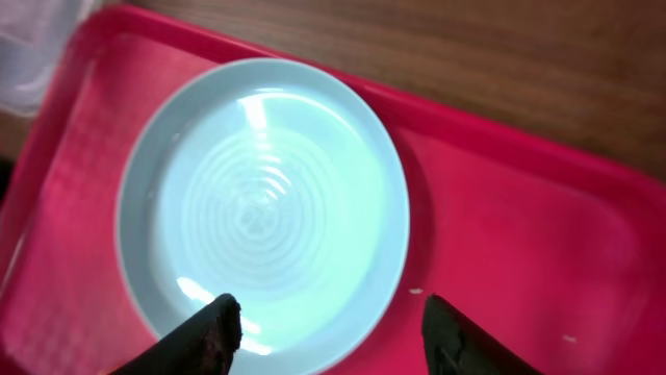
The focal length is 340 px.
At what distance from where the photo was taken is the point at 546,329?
163mm

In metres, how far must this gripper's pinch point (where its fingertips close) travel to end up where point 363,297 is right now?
0.094

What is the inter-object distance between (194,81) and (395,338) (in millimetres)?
191

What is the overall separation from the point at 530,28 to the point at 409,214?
0.396 ft

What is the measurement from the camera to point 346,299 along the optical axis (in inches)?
7.51

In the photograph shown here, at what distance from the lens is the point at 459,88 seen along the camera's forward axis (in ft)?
0.617

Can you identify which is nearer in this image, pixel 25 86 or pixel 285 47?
pixel 285 47

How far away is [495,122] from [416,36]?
6.8 centimetres

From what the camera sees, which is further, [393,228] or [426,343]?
[393,228]

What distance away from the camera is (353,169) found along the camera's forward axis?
0.197 metres

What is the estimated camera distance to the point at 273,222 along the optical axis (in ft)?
0.682

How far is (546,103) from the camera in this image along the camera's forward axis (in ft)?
0.574

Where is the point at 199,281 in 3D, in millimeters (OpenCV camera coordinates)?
(-84, 61, 217)

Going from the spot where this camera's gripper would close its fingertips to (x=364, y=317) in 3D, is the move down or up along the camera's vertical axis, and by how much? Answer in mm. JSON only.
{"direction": "down", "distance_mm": 33}

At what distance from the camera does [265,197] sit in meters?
0.211

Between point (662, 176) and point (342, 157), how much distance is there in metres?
0.156

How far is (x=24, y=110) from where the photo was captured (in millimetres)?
279

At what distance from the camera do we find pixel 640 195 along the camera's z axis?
0.152 metres

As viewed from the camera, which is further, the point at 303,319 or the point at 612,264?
the point at 303,319

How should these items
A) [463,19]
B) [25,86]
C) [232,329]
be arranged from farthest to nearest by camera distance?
[25,86] > [463,19] > [232,329]

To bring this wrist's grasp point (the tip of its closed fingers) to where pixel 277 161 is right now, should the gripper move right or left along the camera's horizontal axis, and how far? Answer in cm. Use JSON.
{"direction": "left", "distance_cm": 3.2}

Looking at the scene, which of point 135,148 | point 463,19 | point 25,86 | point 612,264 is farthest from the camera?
point 25,86

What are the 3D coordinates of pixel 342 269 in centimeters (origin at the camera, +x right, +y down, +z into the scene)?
(0.8, 4.7, 19.3)

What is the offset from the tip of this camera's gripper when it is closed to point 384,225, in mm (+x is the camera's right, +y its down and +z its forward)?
(30, -13, 91)

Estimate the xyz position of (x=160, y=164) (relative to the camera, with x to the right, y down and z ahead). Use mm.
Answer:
(-114, -15, 226)

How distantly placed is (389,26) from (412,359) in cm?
19.0

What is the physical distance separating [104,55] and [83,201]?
0.375ft
